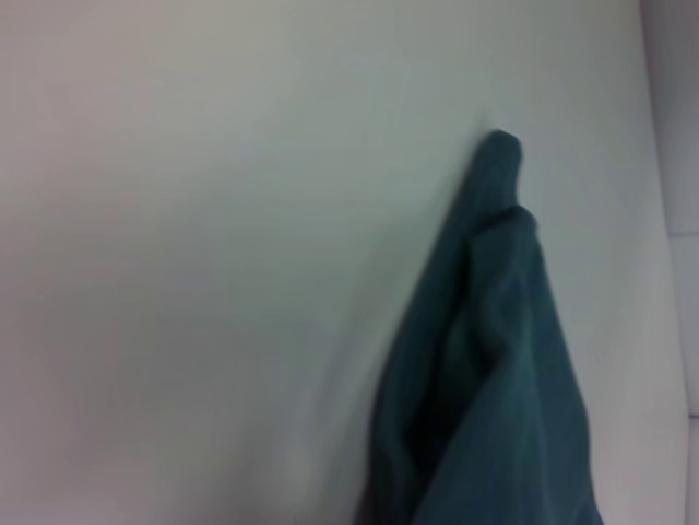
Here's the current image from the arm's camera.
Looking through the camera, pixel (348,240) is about 0.19 meters away.
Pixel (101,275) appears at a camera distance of 0.12 meters.
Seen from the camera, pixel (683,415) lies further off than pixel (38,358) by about 0.92 meters.
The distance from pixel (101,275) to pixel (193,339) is 0.03 meters.
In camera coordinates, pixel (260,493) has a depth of 0.15 meters.
